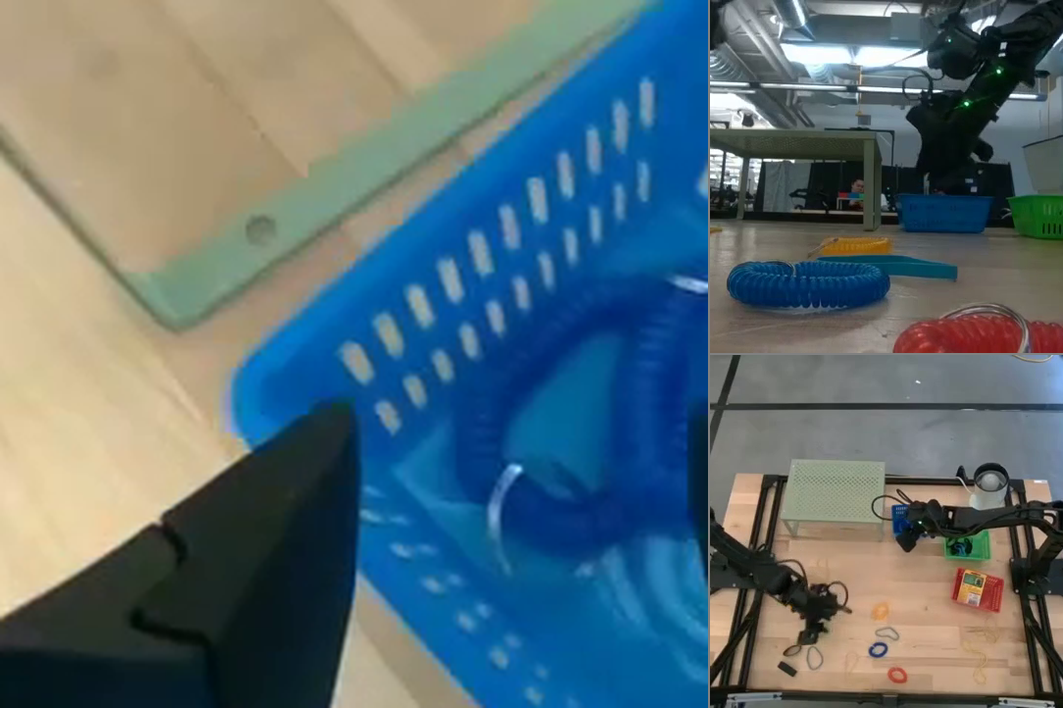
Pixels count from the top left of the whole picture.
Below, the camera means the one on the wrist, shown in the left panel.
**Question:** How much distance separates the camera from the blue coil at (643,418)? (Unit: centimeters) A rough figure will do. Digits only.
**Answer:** 19

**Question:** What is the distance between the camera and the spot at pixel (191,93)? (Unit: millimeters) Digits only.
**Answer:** 228

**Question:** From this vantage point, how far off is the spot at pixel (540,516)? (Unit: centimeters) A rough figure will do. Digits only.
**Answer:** 18

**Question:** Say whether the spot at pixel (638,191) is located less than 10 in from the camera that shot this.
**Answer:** Yes

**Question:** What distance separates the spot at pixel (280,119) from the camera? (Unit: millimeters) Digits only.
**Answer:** 223

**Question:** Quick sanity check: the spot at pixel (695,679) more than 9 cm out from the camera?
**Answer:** Yes

